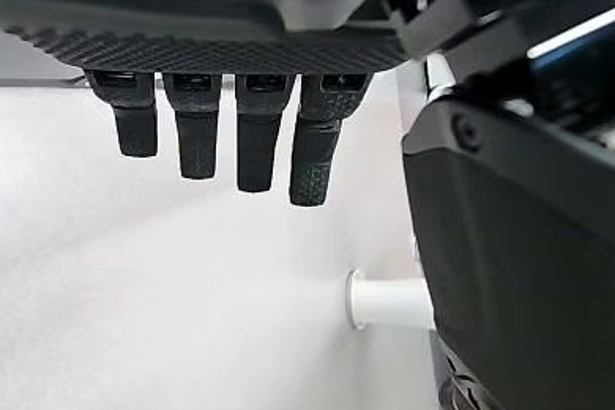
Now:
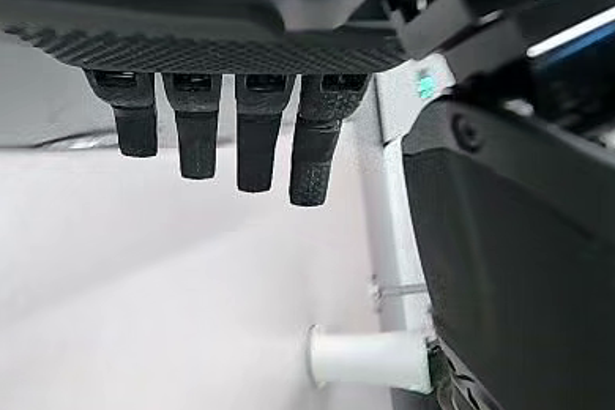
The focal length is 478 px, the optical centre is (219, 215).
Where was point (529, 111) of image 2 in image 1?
on the gripper
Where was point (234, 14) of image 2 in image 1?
on the gripper
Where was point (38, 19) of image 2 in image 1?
on the gripper
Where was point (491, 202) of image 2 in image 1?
on the gripper
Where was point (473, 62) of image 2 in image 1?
on the gripper
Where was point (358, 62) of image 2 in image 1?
on the gripper
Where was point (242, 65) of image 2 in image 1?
on the gripper
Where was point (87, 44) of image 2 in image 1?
on the gripper
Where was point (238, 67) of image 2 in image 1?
on the gripper
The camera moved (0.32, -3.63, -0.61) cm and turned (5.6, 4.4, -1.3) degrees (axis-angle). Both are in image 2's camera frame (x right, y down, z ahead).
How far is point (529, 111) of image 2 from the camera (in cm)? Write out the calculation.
Same point in image 1: it moves with the camera, so can't triangulate
Depth by eye ≈ 5.8 cm
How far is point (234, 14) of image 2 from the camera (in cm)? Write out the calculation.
Same point in image 1: it moves with the camera, so can't triangulate
Depth by eye ≈ 6.1 cm
